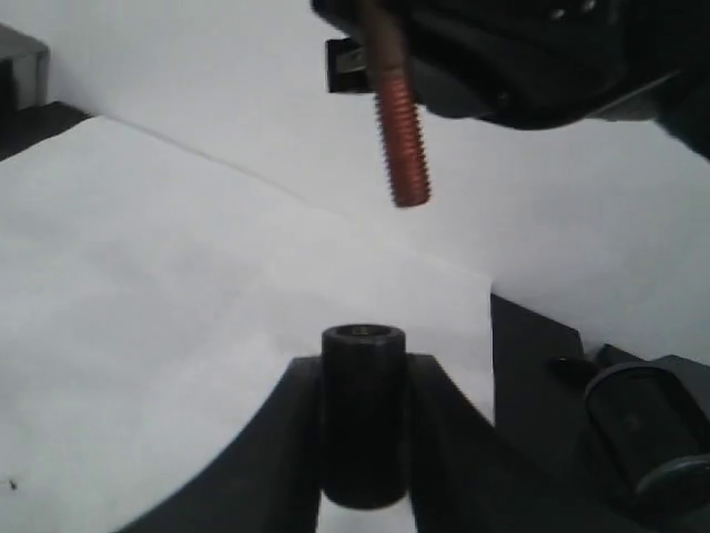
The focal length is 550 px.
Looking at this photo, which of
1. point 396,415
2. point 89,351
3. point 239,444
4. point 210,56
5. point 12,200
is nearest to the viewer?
point 239,444

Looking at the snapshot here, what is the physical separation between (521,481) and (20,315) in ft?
1.609

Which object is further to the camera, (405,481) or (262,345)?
(262,345)

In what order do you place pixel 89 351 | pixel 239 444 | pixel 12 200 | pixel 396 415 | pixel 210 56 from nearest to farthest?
pixel 239 444 → pixel 396 415 → pixel 89 351 → pixel 12 200 → pixel 210 56

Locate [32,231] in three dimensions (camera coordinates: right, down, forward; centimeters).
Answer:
(-31.6, -1.1, 54.2)

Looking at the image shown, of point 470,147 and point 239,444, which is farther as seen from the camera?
point 470,147

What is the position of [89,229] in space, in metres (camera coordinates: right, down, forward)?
(-0.276, -0.014, 0.572)

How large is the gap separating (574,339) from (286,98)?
1.585ft

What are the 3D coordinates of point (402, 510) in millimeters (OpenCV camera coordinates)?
(36, 208, 430)

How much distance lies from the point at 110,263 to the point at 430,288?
371 mm

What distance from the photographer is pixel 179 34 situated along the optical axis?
0.690 meters

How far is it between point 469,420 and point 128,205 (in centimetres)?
60.9

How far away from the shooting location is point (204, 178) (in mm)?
727

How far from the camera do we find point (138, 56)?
0.720m

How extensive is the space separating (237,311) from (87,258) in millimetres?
154

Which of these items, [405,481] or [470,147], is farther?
[470,147]

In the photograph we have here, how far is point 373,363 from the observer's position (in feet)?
0.339

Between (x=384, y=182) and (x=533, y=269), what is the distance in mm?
227

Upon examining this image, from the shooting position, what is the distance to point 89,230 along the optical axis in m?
0.570

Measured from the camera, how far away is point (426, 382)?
10.0 centimetres

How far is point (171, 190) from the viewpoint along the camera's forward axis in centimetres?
67.9

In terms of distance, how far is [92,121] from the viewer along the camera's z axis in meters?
0.748

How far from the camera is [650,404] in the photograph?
44.5cm
